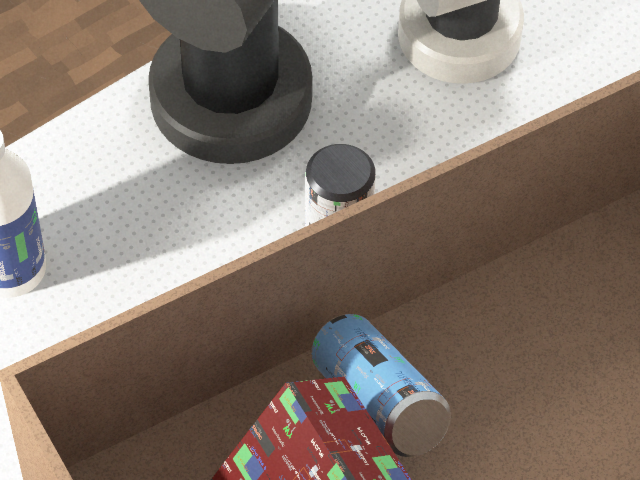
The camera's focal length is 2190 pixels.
From the lens, the can @ (383, 384) is about 1.6 metres away.
The camera is separated from the surface at (136, 64) by 2.7 metres.
The image puts the surface at (340, 279) at a depth of 1.7 metres.
In camera coordinates, the surface at (608, 158) has a depth of 1.7 metres.
Looking through the camera, the surface at (262, 436) is about 1.5 metres away.
The straight-line distance between the can @ (383, 384) and the surface at (608, 158) is 0.3 metres.
The image puts the surface at (287, 85) at a depth of 1.8 metres.
The distance between the camera and the surface at (115, 419) comes out to 1.6 metres.
